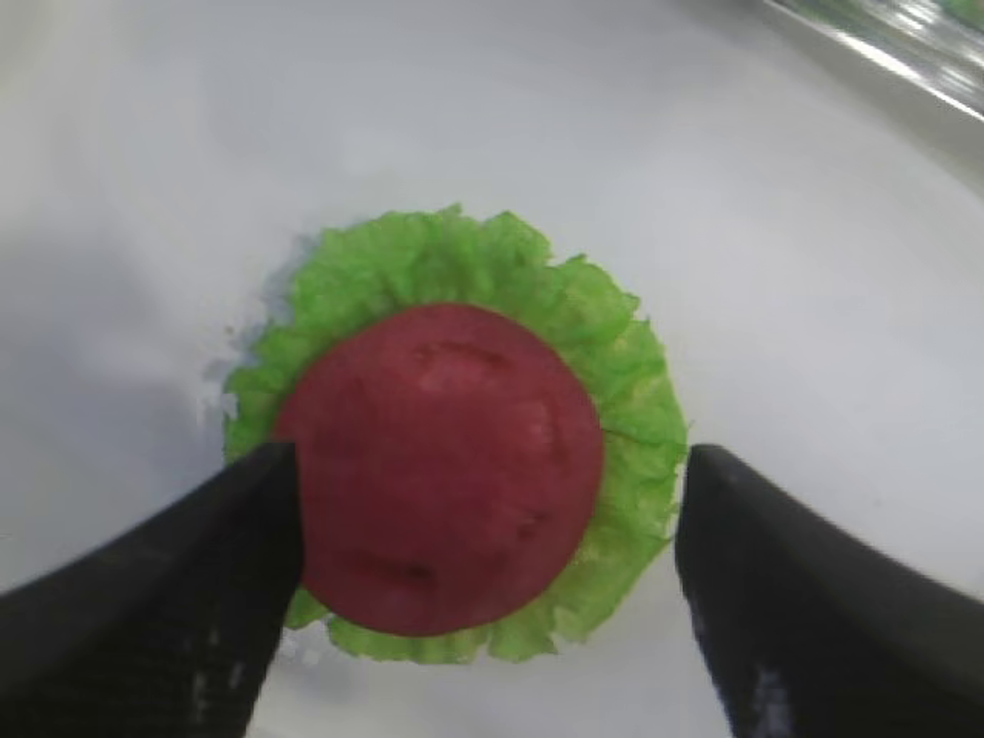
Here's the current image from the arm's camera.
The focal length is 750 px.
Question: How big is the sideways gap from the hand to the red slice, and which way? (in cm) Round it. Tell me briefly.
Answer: Looks like 1 centimeter to the left.

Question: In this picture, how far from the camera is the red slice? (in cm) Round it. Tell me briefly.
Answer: That's 17 centimeters.

